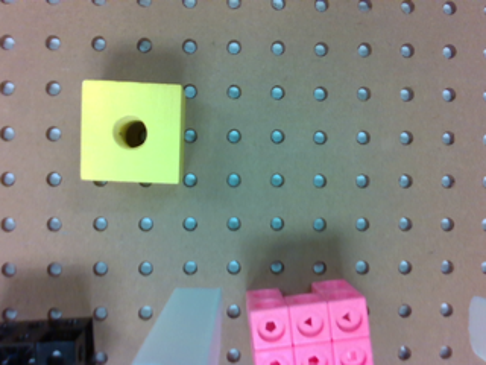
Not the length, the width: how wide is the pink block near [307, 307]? 2 centimetres
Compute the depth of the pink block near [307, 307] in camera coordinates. 23 centimetres
